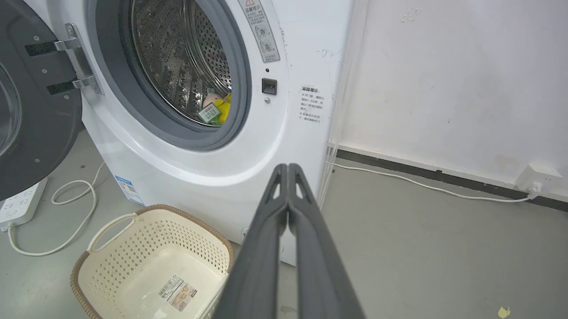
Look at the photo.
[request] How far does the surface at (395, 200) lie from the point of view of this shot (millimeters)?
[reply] 769 mm
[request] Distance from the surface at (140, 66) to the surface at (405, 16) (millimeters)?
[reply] 709 mm
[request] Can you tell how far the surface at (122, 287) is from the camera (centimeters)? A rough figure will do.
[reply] 52 cm
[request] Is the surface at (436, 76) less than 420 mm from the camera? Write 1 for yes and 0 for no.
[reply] 0
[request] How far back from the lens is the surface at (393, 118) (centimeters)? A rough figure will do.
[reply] 78 cm
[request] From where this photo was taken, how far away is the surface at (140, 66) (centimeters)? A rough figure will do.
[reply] 48 cm
